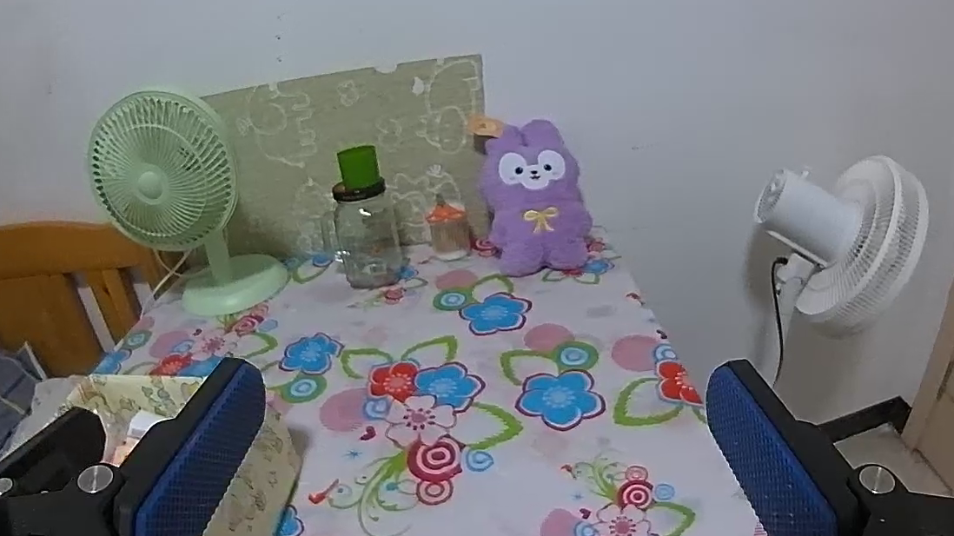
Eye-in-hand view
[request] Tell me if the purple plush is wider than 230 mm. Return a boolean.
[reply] false
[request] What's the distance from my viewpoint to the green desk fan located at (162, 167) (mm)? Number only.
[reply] 557
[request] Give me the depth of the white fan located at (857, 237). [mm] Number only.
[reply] 635
